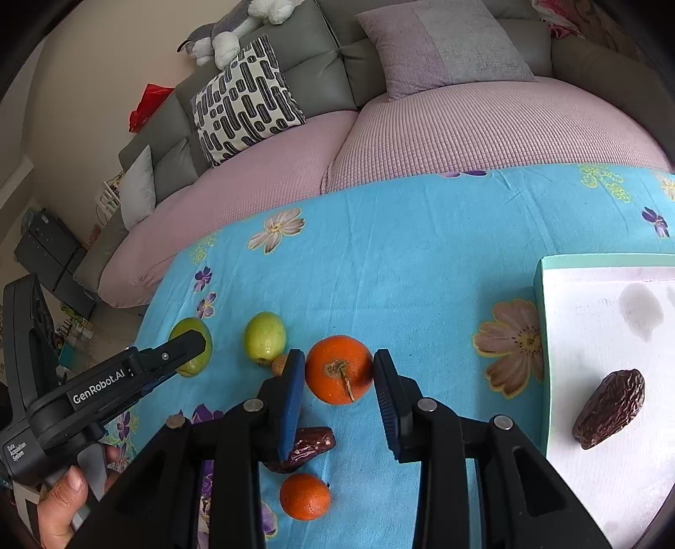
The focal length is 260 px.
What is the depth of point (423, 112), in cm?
38.6
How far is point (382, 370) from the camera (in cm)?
10.2
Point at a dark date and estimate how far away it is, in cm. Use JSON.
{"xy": [312, 441], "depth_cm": 15.1}
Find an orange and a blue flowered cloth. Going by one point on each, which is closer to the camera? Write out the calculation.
Orange: pixel (338, 368), depth ≈ 11.5 cm
Blue flowered cloth: pixel (420, 267), depth ≈ 21.4 cm
Comparison: 11.5 < 21.4
Closer to the camera: orange
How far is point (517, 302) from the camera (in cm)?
15.9
